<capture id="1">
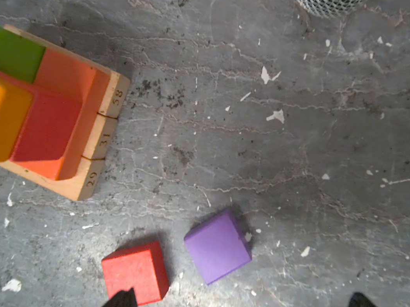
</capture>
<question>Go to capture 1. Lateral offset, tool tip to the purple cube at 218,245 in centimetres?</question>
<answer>Left 1.1 centimeters.</answer>
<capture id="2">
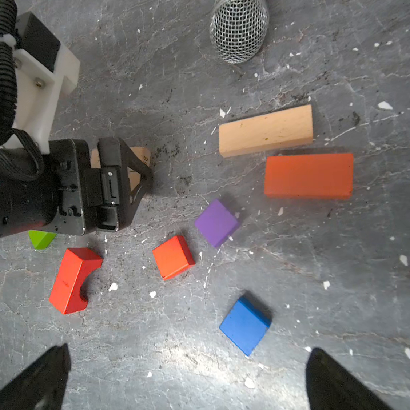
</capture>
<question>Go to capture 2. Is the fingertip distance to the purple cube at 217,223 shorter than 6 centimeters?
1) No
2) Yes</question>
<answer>1)</answer>
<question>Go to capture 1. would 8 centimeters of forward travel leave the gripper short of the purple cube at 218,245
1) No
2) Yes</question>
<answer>1)</answer>
